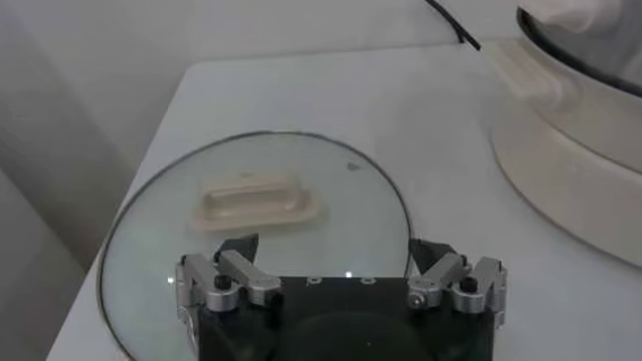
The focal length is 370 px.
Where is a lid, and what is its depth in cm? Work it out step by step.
Pixel: (349, 241)
Edge pixels: (98, 293), (387, 177)
Size in pixels = sqrt((387 - 98)**2 + (293 - 177)**2) = 311 px
Actual size ~ 27.9 cm
Depth = focal length * actual size / size in pixels = 370 * 27.9 / 311 = 33.2 cm
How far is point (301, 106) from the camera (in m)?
0.49
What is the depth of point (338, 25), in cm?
57.1
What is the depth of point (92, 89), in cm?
61.2
